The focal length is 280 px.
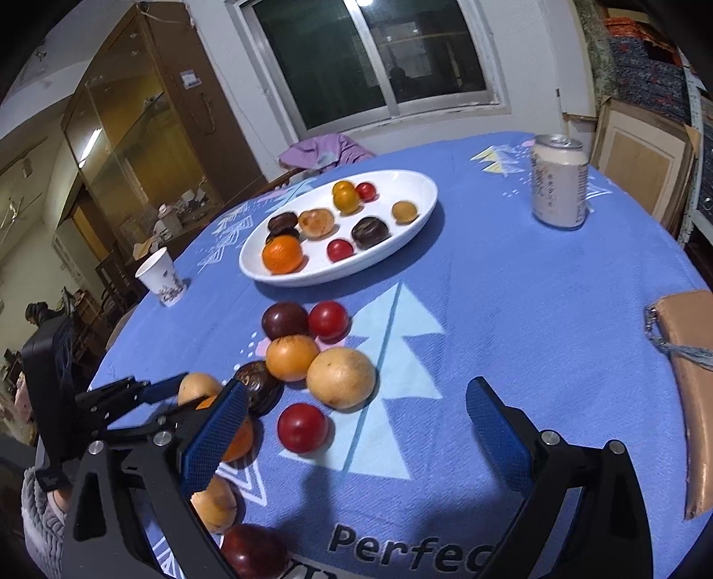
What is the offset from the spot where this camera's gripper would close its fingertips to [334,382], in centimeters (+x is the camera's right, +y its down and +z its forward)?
(-1.5, 1.1, 3.1)

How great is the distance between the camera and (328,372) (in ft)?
0.54

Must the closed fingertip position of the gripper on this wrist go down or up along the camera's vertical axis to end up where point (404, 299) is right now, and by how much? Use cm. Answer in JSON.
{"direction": "up", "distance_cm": 4.0}

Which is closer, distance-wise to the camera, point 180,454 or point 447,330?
point 180,454

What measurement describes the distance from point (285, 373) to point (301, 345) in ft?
0.07

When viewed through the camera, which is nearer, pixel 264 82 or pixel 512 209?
pixel 512 209

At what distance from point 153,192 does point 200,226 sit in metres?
0.77

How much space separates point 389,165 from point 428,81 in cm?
105.3

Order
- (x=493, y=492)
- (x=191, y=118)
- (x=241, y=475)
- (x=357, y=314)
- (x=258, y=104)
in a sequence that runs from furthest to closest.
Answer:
(x=258, y=104), (x=191, y=118), (x=357, y=314), (x=241, y=475), (x=493, y=492)

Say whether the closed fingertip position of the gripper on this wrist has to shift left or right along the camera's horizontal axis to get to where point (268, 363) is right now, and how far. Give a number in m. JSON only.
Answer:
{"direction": "left", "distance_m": 0.065}

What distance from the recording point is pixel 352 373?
0.16 meters

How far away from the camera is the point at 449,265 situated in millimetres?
240

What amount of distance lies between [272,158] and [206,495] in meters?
1.61

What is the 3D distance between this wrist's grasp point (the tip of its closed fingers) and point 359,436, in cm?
5.2

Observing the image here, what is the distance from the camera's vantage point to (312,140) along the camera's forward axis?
1.05 metres

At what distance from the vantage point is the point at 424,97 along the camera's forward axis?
109.1cm

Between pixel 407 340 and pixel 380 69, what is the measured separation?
144.5cm

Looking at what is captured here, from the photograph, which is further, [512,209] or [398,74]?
[398,74]

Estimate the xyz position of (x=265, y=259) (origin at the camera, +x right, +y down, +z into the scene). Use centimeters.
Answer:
(-10.1, -4.8, 28.5)

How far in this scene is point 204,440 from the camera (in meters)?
0.07

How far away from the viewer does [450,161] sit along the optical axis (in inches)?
16.66

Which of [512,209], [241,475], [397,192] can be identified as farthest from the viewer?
[397,192]

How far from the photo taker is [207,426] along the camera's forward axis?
75 mm

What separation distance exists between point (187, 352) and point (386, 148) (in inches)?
52.44

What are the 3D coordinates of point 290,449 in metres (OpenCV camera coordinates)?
(-0.040, 0.086, 0.144)

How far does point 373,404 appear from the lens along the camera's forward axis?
6.64 inches

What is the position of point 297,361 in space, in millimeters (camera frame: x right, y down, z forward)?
(-42, 39, 181)
